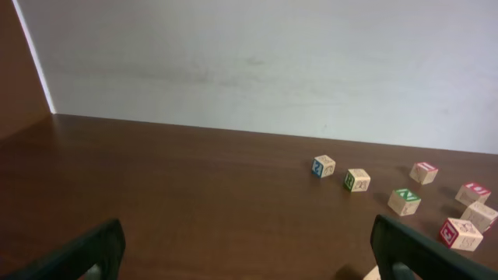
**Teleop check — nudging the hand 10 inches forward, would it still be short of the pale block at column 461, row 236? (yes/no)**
no

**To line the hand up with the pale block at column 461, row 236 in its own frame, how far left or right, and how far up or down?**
11.3 inches right and 7.6 inches down

